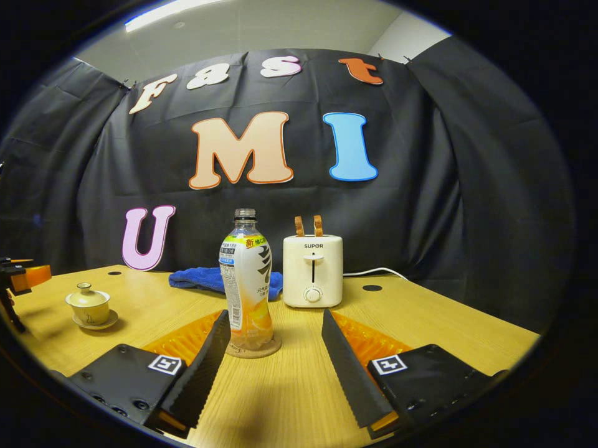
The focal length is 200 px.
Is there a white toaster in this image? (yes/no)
Yes
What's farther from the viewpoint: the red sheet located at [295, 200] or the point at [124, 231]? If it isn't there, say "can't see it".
can't see it
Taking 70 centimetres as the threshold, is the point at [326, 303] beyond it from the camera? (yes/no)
No
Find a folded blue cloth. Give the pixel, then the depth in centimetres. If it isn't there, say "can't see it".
[193, 277], 45.9 centimetres
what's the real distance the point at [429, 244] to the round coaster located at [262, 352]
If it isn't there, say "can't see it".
About 64.5 centimetres
